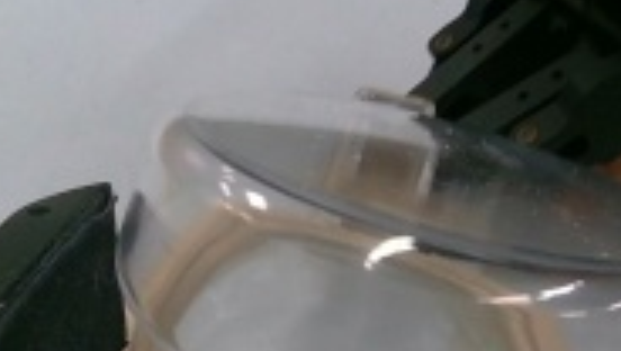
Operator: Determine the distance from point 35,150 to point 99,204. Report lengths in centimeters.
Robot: 17.0
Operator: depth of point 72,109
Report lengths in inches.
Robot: 10.6
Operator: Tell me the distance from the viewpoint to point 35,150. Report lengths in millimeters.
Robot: 253
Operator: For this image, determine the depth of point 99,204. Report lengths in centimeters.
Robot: 9.6
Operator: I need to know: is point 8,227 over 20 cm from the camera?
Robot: no
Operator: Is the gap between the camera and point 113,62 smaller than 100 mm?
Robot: no
